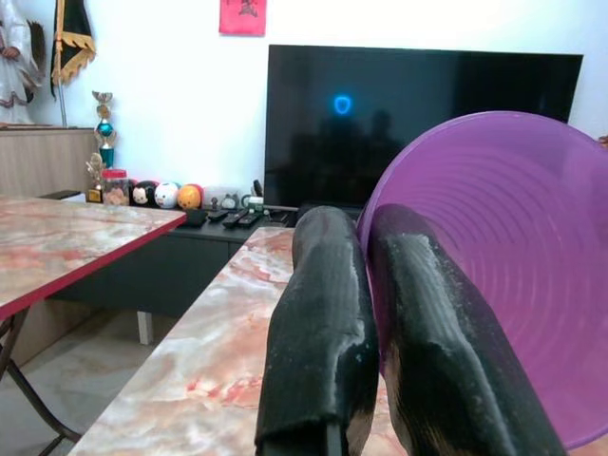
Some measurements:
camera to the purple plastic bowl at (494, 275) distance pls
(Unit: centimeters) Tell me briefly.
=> Roughly 13.7 centimetres.
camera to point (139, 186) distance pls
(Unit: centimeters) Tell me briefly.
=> Roughly 171.1 centimetres.
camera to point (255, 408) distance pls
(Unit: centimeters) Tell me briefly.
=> Roughly 35.0 centimetres.
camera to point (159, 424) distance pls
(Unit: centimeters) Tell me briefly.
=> Roughly 32.8 centimetres.
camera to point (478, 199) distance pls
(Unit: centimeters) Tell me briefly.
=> Roughly 13.1 centimetres.
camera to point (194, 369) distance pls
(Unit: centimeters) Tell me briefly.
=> Roughly 40.1 centimetres.
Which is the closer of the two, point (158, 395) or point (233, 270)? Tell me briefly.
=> Point (158, 395) is nearer.
